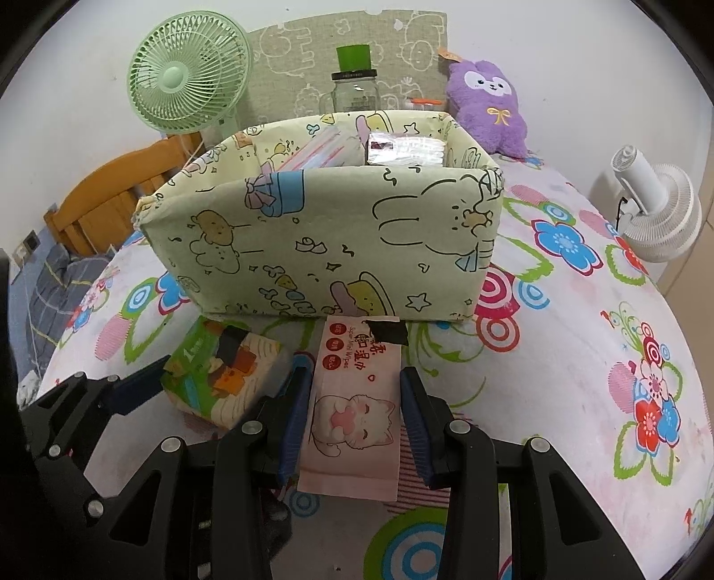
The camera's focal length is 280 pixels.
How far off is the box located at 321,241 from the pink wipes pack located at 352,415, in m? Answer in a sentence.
The pink wipes pack located at 352,415 and the box located at 321,241 are 0.077m apart.

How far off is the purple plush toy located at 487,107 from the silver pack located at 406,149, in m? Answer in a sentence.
The silver pack located at 406,149 and the purple plush toy located at 487,107 are 0.341m apart.

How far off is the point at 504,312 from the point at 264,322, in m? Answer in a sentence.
The point at 264,322 and the point at 504,312 are 0.160m apart.

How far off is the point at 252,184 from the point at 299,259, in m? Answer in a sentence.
The point at 299,259 and the point at 252,184 are 0.045m apart.

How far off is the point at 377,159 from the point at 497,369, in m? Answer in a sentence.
The point at 497,369 and the point at 377,159 are 0.141m apart.

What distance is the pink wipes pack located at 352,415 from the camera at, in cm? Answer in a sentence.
The pink wipes pack located at 352,415 is at a depth of 10.7cm.

